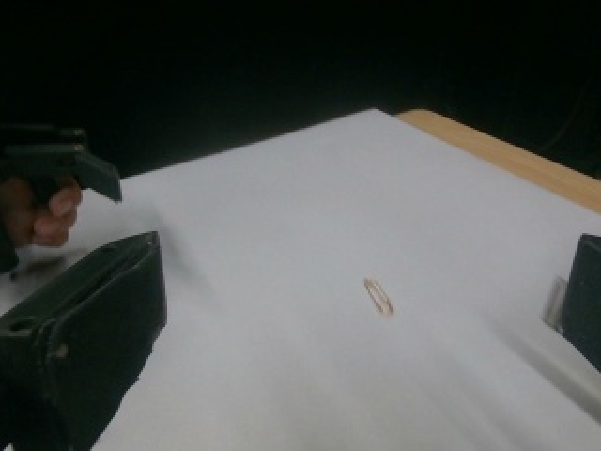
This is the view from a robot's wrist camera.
> How far back from the lens is the clip @ column 378, row 297? [mm]
311 millimeters
> Of the two, the spot at pixel column 316, row 316 and the spot at pixel column 579, row 160, which one is farther back?
The spot at pixel column 579, row 160
> What depth does the camera see the spot at pixel column 173, row 350 at? [mm]
284 millimeters
> Looking at this photo, would you say the spot at pixel column 515, row 106 is nearer to the camera than the spot at pixel column 585, row 425? Return a boolean.
False
> I'm trying to figure out if the spot at pixel column 453, row 136 or the spot at pixel column 275, row 410 is closer to the camera. Which?
The spot at pixel column 275, row 410
> What's the 3D distance the spot at pixel column 579, row 160 to the clip @ column 378, row 297? [mm]
1479 millimeters
